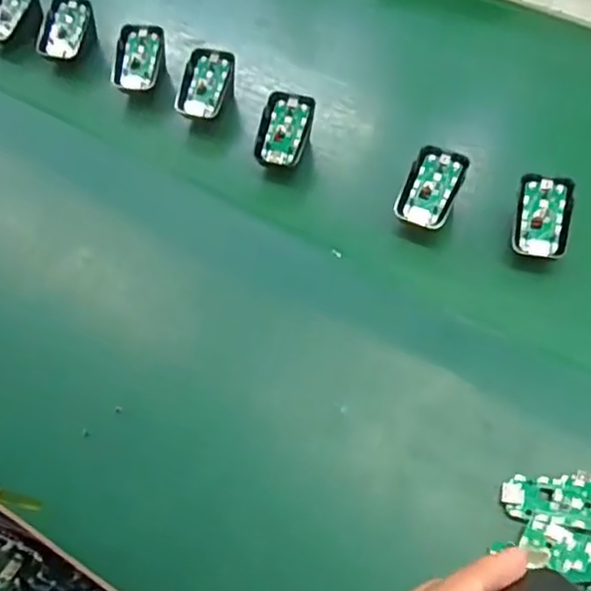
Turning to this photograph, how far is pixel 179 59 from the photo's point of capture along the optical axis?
674 mm

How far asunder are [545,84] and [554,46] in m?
0.04

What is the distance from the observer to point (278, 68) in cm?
68.4

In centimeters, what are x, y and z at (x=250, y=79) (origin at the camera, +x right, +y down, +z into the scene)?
(-4.4, -21.5, 66.7)

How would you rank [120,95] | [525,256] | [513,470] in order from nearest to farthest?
[513,470], [525,256], [120,95]

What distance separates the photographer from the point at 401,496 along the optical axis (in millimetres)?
396

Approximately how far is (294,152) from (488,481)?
33.1cm

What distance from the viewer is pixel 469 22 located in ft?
2.58

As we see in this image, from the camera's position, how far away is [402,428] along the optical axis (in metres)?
0.42

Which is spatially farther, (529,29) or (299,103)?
(529,29)

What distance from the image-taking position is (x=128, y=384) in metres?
0.46

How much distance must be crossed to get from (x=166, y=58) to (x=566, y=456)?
532mm

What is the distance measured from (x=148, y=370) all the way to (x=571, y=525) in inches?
12.29

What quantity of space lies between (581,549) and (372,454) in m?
0.14

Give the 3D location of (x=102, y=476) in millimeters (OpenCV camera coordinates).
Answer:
(-136, 129, 431)

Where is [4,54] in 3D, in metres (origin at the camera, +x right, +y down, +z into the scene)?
(-0.304, -0.247, 0.703)

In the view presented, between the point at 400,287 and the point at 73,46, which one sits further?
the point at 73,46

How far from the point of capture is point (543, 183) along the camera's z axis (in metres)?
0.51

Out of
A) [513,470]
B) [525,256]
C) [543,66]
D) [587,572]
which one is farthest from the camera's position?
[543,66]

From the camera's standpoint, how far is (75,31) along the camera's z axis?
0.69 meters

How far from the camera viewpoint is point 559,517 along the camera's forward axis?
14.68 inches

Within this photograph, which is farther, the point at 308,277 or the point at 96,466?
the point at 308,277

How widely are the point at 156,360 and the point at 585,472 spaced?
31.4 centimetres
